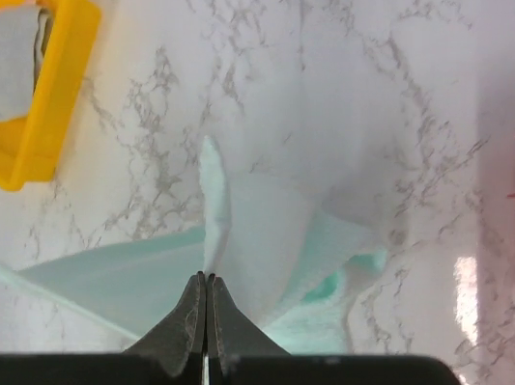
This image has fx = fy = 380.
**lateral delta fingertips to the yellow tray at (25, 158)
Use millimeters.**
From here, 206 mm left.

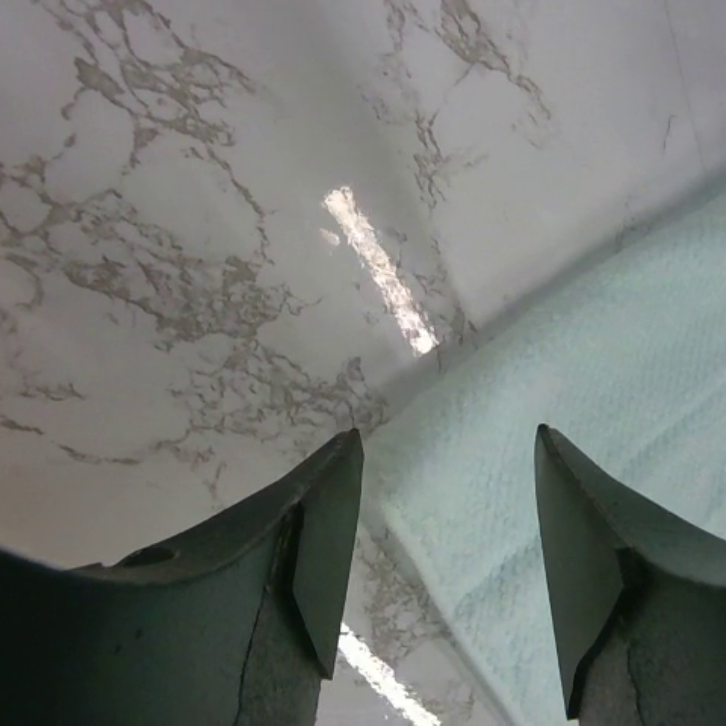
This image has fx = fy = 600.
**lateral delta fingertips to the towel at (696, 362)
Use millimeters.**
From here, 97 mm right.

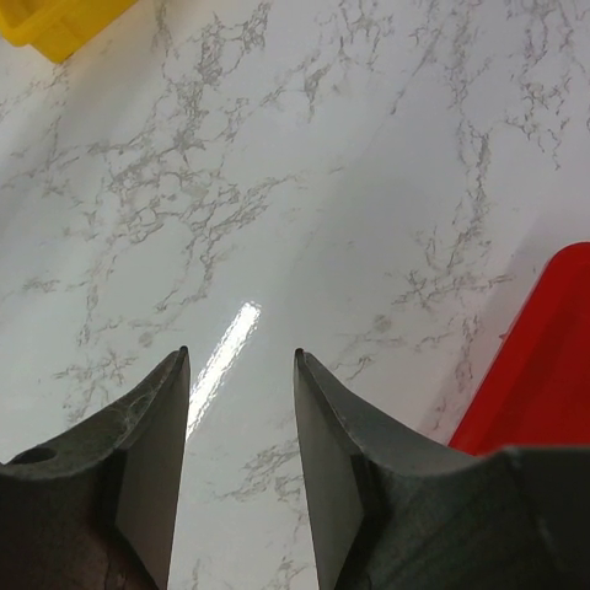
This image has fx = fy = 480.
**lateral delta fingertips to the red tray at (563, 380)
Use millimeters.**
From here, 214 mm right.

